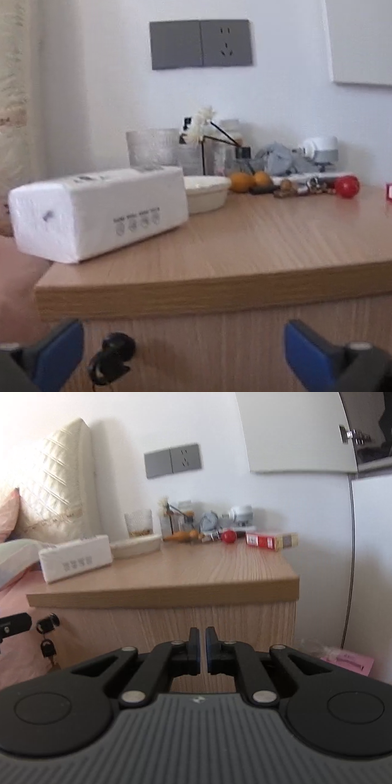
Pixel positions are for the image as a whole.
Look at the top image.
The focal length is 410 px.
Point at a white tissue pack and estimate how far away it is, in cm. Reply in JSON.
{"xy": [98, 211], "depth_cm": 29.8}
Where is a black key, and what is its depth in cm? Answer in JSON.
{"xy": [112, 360], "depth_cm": 25.3}
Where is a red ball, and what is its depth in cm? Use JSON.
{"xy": [347, 186], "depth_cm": 48.9}
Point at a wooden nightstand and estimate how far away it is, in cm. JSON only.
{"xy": [292, 250], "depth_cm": 29.9}
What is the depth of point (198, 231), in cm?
37.5
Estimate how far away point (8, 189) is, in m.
0.549
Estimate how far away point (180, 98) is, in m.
0.673
